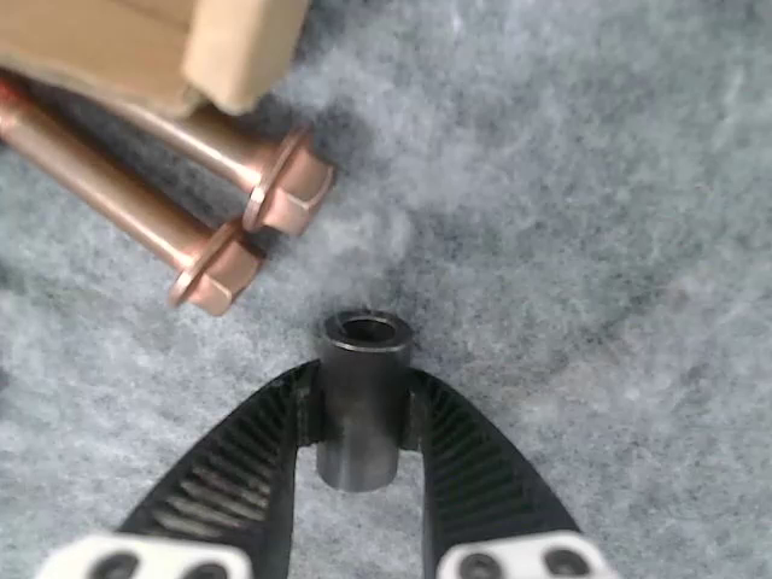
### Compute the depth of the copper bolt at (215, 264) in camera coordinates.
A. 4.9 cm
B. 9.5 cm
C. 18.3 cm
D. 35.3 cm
B. 9.5 cm

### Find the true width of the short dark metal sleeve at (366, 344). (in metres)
0.017 m

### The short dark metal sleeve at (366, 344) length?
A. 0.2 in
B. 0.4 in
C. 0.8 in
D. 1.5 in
D. 1.5 in

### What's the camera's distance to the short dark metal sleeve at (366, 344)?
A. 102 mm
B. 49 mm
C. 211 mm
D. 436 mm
A. 102 mm

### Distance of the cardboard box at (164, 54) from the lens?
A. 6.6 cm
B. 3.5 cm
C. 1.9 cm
A. 6.6 cm

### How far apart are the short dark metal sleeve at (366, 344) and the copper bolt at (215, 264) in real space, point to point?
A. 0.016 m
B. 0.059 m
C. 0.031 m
C. 0.031 m

